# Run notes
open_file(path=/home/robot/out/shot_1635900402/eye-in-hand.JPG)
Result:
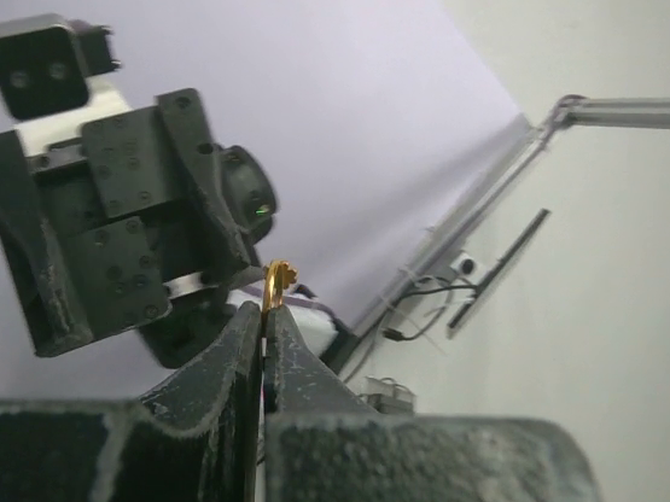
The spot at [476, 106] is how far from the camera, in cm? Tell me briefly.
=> 84.1 cm or so.
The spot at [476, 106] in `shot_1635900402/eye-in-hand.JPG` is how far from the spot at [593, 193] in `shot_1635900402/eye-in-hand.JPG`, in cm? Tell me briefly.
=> Roughly 45.7 cm.
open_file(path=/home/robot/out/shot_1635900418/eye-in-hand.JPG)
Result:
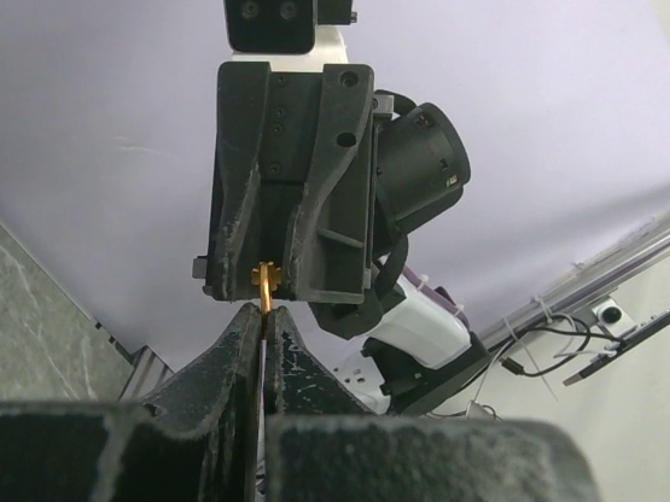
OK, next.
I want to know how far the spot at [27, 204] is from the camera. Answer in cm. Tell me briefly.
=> 71.2 cm from the camera.
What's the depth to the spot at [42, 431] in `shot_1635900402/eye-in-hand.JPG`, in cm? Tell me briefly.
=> Estimated at 3.2 cm.
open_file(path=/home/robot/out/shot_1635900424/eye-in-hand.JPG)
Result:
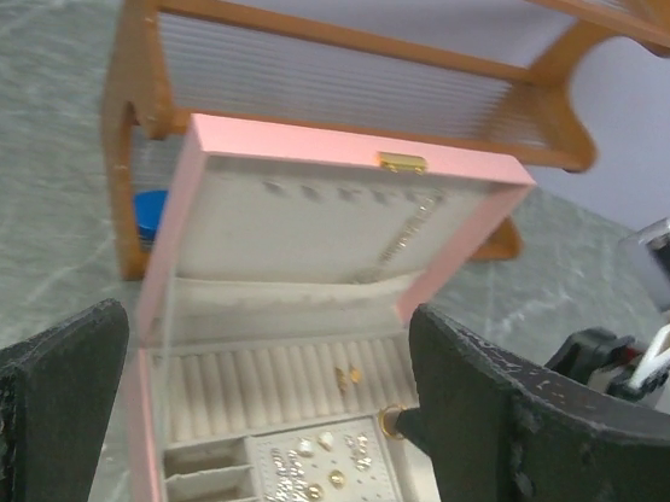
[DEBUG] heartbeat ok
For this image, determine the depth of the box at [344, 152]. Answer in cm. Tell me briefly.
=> About 27.7 cm from the camera.
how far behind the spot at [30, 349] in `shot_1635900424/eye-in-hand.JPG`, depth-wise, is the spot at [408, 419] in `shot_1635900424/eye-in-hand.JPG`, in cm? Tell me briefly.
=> 20.8 cm more distance.
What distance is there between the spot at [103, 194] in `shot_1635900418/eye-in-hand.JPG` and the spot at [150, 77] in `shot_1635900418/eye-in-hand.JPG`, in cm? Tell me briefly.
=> Close to 17.9 cm.
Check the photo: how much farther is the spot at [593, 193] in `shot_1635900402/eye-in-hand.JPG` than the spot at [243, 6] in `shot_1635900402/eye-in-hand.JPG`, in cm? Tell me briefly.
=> 46.2 cm behind.
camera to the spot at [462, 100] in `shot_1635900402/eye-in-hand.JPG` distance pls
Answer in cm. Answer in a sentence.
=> I'd say 83.1 cm.
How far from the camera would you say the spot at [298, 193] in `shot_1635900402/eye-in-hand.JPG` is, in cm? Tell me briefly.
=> 78.0 cm from the camera.
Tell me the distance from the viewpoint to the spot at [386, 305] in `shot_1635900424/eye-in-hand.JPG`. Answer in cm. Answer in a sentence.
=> The depth is 45.6 cm.
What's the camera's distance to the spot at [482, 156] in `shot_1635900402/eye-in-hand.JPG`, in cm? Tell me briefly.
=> 86.9 cm.
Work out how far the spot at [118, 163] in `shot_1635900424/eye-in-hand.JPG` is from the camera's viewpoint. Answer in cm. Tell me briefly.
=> Roughly 43.6 cm from the viewpoint.
